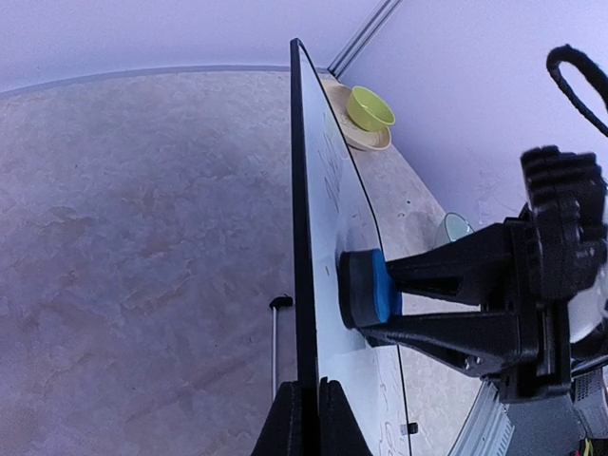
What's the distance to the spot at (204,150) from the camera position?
42.1 cm
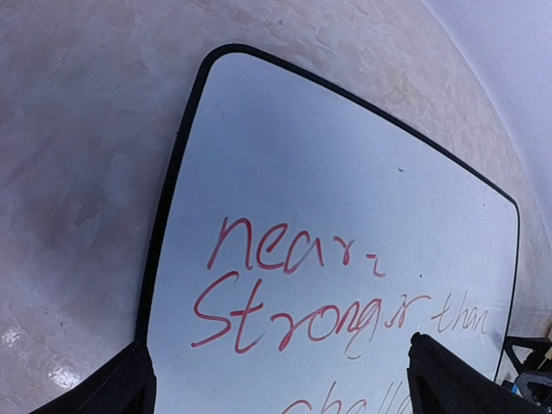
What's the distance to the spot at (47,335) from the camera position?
11.0 cm
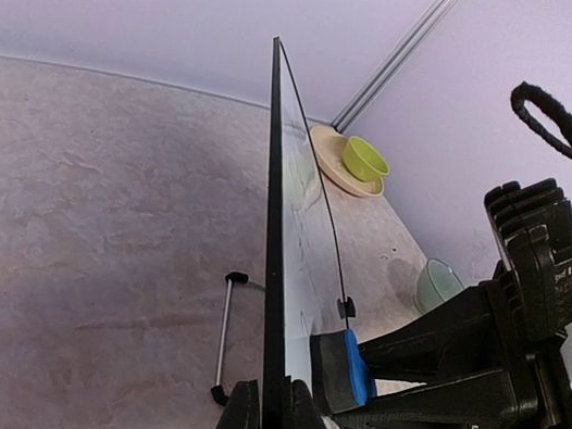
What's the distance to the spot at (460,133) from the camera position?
80.4 cm
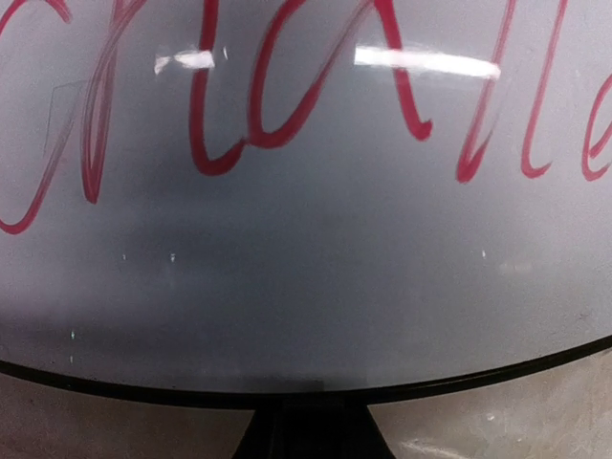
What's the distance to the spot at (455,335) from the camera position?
7.2 cm
